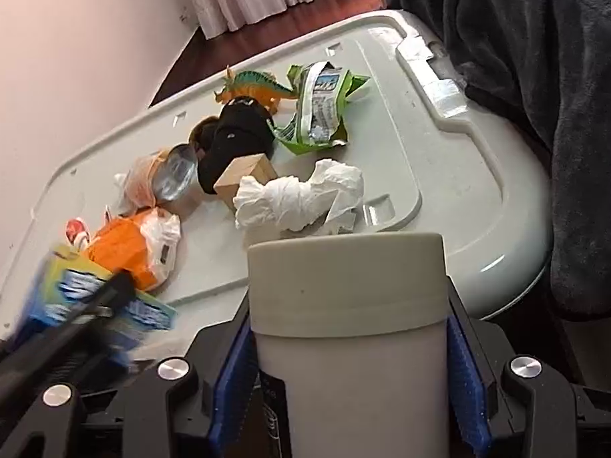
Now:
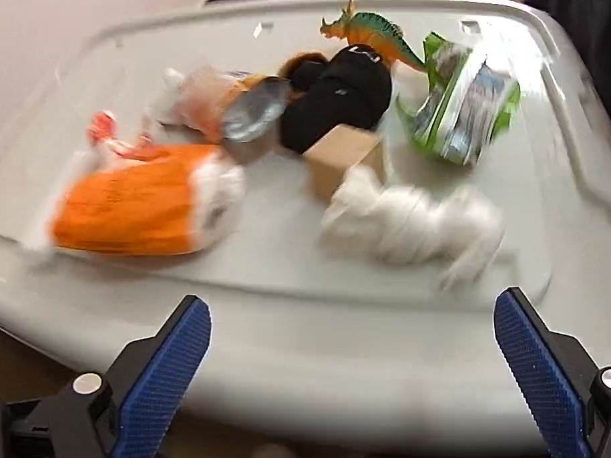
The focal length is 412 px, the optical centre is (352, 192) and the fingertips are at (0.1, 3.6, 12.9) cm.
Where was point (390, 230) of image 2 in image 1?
[275, 206]
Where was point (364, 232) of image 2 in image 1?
[262, 217]
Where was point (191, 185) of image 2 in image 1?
[142, 236]
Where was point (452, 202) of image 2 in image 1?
[316, 172]
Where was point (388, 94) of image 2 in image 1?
[267, 123]
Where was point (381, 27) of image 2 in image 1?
[254, 78]
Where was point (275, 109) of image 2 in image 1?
[192, 168]
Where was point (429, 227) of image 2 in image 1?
[302, 194]
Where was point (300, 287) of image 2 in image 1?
[236, 278]
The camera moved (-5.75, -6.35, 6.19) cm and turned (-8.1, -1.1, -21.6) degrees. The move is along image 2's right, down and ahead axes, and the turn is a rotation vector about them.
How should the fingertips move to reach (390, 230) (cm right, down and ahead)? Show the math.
Match in image 1: (275, 206)
Lens distortion: small
With the camera's turn undone = (275, 206) rotated by (8.1, 1.1, 21.6) degrees = (293, 121)
Parallax in y = 121 − 230 = -109 px
Pixels from centre = 121 − 192 = -71 px
Depth = (focal length × move down − pixels from centre × move ahead) / parallax = (412 × (-6.35) − (-71) × 6.19) / (-109) = (-2616.2 − (-439.49)) / (-109) = -2176.71 / (-109) = 20.0 cm
Right of the camera = (x − centre x) × depth / focal length = (390 − 352) × 20.0 / 412 = 1.8 cm
Down from the camera = (y − centre y) × depth / focal length = (230 − 192) × 20.0 / 412 = 1.8 cm
From the fingertips = (right, down, depth) − fingertips = (1.8, 1.8, 20.0) − (0.1, 3.6, 12.9) = (1.7, -1.8, 7.1) cm
If I closed now, would that point be between the fingertips? no
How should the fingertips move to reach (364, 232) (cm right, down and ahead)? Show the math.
Match in image 1: (262, 217)
Lens distortion: small
With the camera's turn undone = (262, 217) rotated by (8.1, 1.1, 21.6) degrees = (277, 126)
Parallax in y = 126 − 232 = -106 px
Pixels from centre = 126 − 192 = -66 px
Depth = (focal length × move down − pixels from centre × move ahead) / parallax = (412 × (-6.35) − (-66) × 6.19) / (-106) = (-2616.2 − (-408.54)) / (-106) = -2207.66 / (-106) = 20.8 cm
Right of the camera = (x − centre x) × depth / focal length = (364 − 352) × 20.8 / 412 = 0.6 cm
Down from the camera = (y − centre y) × depth / focal length = (232 − 192) × 20.8 / 412 = 2.0 cm
From the fingertips = (right, down, depth) − fingertips = (0.6, 2.0, 20.8) − (0.1, 3.6, 12.9) = (0.5, -1.6, 7.9) cm
If I closed now, would that point be between the fingertips? no
